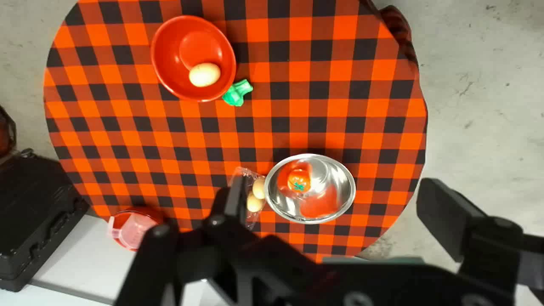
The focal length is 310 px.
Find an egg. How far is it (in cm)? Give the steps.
Pixel: (205, 75)
Endpoints: (188, 75), (220, 75)
Apparent span = 220 - 188 = 32 px
Real span ≈ 6.3 cm
Depth = focal length × real span / apparent span = 310 × 6.3 / 32 = 61.0 cm
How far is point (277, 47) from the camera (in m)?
0.607
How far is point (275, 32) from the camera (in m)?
0.593
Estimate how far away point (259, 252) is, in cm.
9.1
